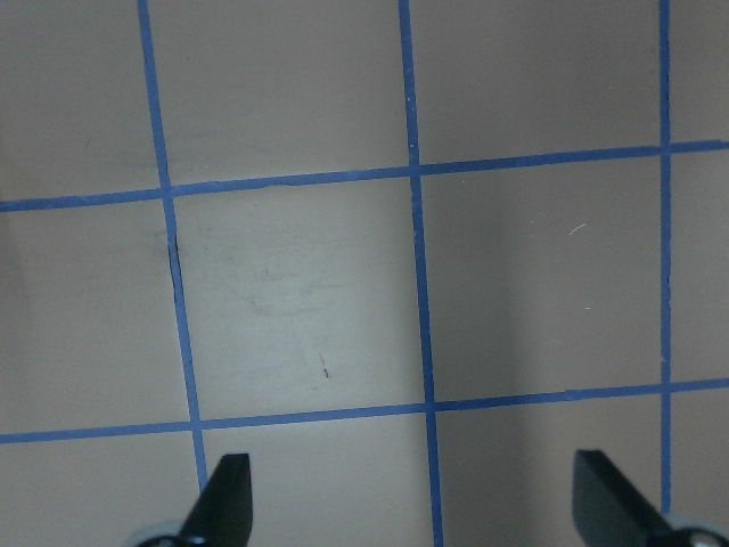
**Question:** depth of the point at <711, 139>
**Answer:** Roughly 50.2cm.

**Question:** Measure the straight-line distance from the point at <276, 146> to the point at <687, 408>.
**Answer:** The distance is about 49.0cm.

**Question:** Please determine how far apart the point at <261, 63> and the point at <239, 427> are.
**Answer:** Just about 35.9cm.

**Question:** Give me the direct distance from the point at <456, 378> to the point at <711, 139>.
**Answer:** 33.7cm or so.

